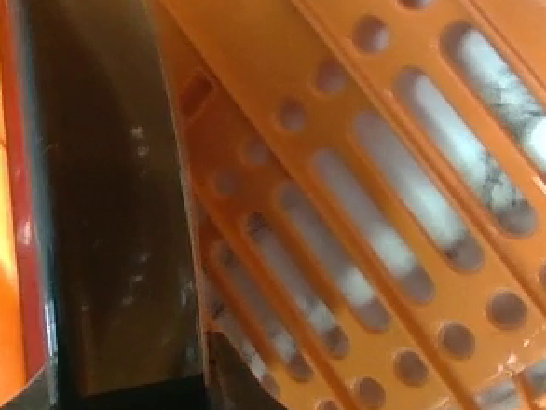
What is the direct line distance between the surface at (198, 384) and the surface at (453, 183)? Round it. 10 cm
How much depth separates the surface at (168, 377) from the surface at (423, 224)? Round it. 9 cm
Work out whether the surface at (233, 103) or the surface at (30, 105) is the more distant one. the surface at (233, 103)
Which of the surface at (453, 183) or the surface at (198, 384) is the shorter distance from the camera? the surface at (198, 384)
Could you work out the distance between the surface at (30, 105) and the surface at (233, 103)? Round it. 12 cm
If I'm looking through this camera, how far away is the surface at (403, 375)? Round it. 21 cm
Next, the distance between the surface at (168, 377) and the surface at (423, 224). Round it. 11 cm
